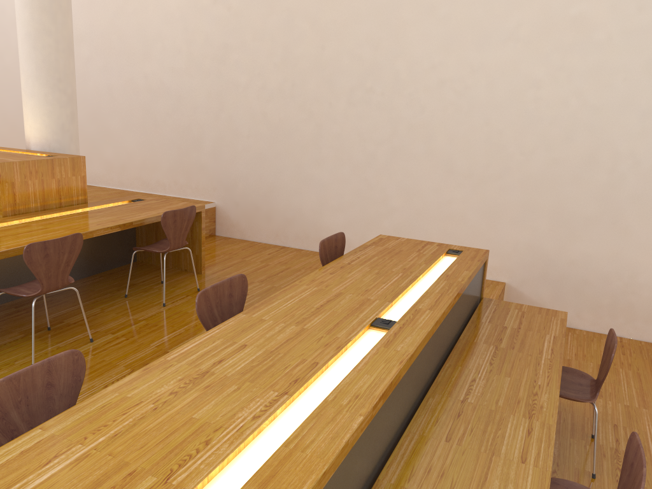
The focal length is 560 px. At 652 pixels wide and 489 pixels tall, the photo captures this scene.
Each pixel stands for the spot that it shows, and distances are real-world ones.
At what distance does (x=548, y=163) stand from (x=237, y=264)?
2880 mm

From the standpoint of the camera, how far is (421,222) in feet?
17.5

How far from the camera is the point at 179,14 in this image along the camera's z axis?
19.6 feet

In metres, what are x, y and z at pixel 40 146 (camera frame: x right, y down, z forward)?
(-2.42, -0.83, 4.79)

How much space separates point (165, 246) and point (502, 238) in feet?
9.51

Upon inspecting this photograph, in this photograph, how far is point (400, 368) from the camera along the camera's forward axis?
1.95m

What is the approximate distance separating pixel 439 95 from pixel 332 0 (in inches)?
53.6

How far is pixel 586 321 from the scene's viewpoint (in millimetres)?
4901

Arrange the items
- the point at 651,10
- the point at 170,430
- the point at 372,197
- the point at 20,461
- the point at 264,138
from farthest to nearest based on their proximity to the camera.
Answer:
the point at 264,138 → the point at 372,197 → the point at 651,10 → the point at 170,430 → the point at 20,461

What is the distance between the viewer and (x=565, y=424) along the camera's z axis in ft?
11.1

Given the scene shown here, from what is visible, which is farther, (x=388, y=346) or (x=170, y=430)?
(x=388, y=346)

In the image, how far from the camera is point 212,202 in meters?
6.21

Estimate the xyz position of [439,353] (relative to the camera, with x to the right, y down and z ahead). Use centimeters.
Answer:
(53, 51, 266)

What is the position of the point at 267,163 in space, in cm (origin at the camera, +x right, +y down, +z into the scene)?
(-61, -84, 589)

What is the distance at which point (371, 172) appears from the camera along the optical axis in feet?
17.8

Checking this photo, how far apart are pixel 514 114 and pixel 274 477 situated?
4.21 meters

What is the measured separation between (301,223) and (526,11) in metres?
2.83

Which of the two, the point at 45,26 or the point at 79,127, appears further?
the point at 79,127

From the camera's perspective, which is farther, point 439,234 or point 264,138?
point 264,138

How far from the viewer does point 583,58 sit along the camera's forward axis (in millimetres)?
4511

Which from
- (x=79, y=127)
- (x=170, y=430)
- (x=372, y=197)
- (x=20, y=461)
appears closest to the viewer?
(x=20, y=461)

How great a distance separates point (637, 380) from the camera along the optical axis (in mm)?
4014

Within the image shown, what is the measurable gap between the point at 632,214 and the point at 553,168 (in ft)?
2.36
